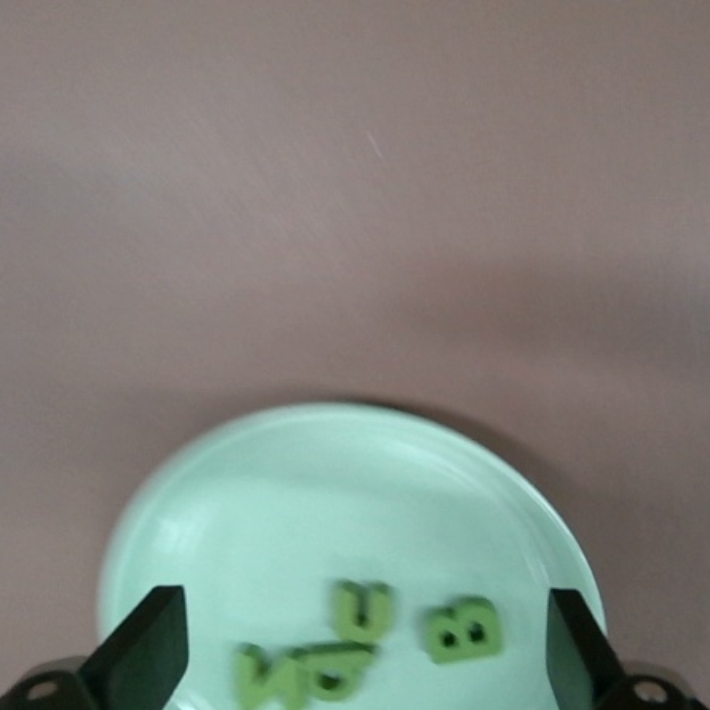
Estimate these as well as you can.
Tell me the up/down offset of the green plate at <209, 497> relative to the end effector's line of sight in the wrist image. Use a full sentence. Aligning the fingers with the green plate at <209, 497>, as seen in the wrist camera, takes a vertical move of 1.1 cm up.
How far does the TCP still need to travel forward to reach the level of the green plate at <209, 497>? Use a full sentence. The axial distance from the jaws to the green plate at <209, 497> is 8.9 cm.
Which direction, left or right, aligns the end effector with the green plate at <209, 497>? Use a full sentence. With respect to the fingers, the green plate at <209, 497> is located on the left.
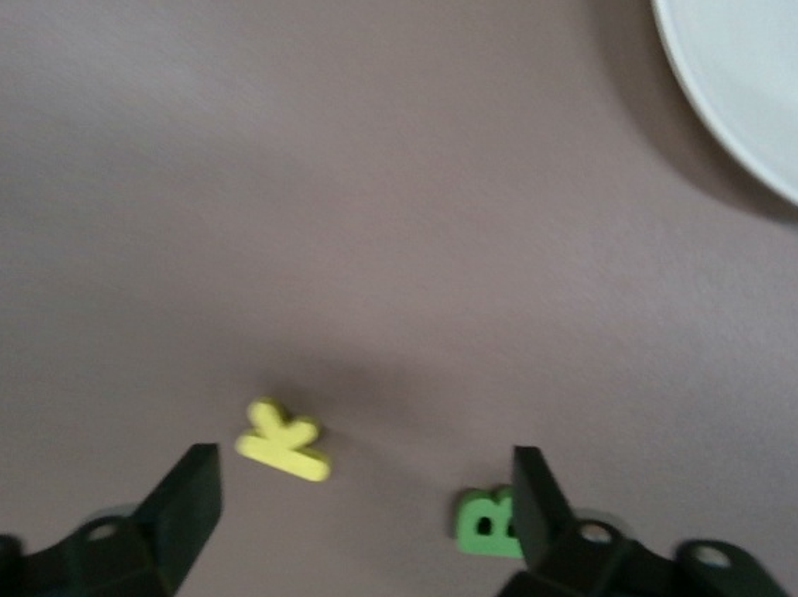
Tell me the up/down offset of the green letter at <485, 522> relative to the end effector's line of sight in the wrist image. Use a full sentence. Aligning the fingers with the green letter at <485, 522>, as seen in the wrist camera, takes a vertical move of 3.8 cm down.
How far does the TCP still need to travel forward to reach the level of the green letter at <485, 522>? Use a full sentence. The axial distance from the jaws to the green letter at <485, 522> is 4.3 cm.
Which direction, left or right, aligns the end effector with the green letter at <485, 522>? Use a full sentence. With respect to the fingers, the green letter at <485, 522> is located on the right.
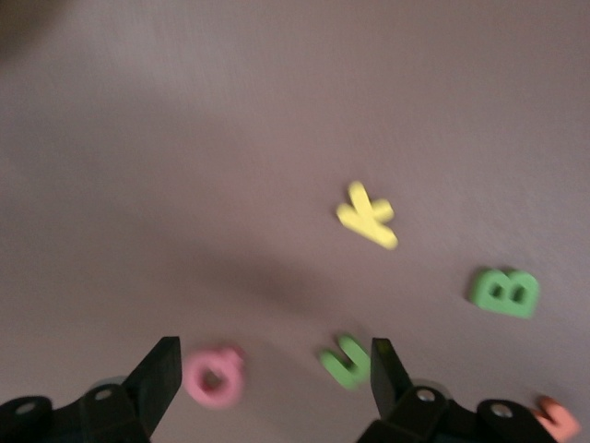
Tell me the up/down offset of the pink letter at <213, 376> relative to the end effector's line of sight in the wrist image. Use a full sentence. Aligning the fingers with the pink letter at <213, 376>, as seen in the wrist camera, takes a vertical move of 3.2 cm down.
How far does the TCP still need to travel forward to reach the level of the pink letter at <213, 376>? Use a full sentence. The axial distance from the jaws to the pink letter at <213, 376> is 4.6 cm.
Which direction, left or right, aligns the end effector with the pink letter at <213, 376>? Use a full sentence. With respect to the fingers, the pink letter at <213, 376> is located on the left.
